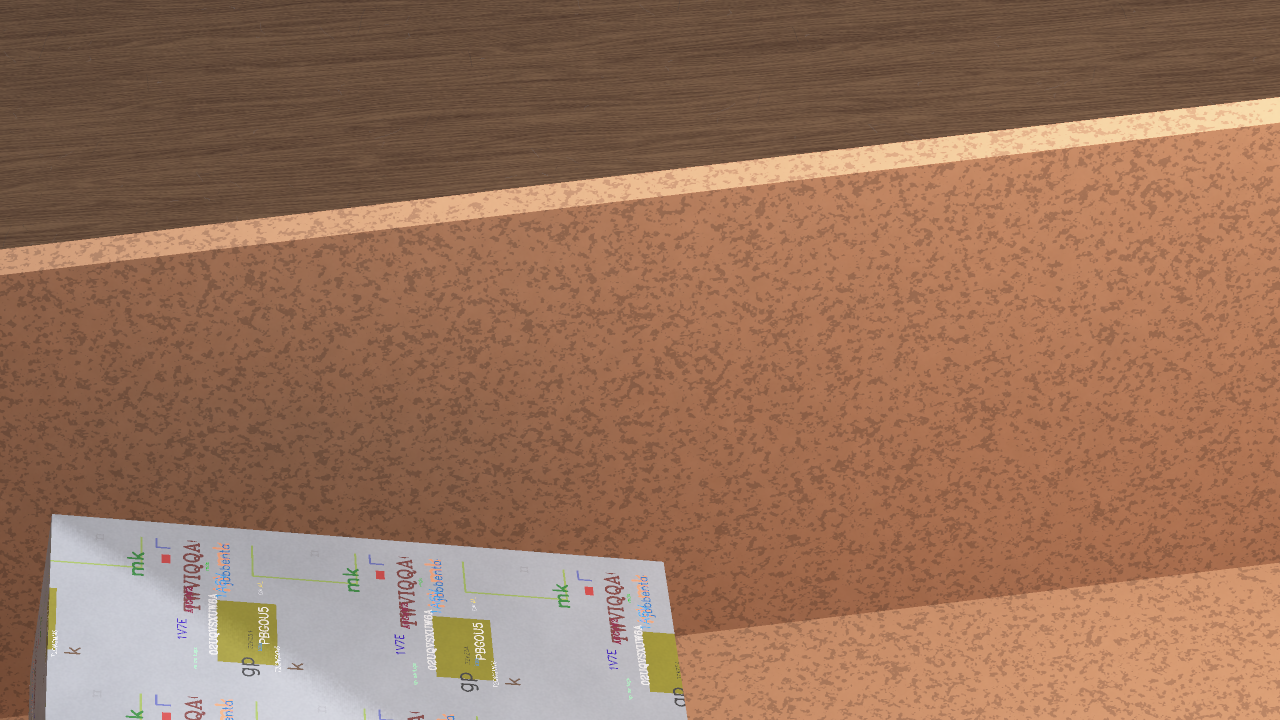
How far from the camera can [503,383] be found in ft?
3.31

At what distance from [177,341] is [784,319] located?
0.17 meters

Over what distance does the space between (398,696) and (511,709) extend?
1.16 inches

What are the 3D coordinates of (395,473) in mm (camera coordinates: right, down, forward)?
(-71, 33, 1026)

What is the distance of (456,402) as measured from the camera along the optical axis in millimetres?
1011

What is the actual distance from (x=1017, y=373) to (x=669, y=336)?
0.339 feet

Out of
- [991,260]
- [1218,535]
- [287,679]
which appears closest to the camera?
[287,679]

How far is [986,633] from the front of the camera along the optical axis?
1068 mm

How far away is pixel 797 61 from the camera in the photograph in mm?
2888

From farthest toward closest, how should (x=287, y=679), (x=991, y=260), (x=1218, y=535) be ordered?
(x=1218, y=535), (x=991, y=260), (x=287, y=679)

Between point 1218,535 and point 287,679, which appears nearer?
point 287,679

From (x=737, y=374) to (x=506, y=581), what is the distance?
0.348ft

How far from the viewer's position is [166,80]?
115.67 inches

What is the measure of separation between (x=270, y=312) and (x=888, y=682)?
0.720 feet

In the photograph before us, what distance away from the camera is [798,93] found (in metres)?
2.85

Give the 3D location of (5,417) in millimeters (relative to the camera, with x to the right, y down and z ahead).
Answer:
(-179, 16, 1000)

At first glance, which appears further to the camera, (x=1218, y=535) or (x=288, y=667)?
(x=1218, y=535)

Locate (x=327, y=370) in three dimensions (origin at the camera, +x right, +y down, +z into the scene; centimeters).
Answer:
(-8.8, 0.3, 100.0)

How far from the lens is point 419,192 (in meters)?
2.79

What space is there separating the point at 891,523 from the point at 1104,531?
0.215 ft

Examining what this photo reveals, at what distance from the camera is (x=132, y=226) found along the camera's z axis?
9.144ft

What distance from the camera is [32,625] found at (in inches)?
41.37

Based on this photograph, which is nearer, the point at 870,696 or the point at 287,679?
the point at 287,679
